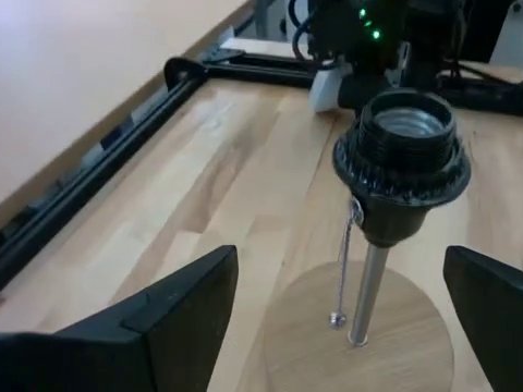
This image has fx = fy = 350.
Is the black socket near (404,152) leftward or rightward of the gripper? Should be right.
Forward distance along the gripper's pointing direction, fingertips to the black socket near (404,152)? Around 1.9 centimeters to go.
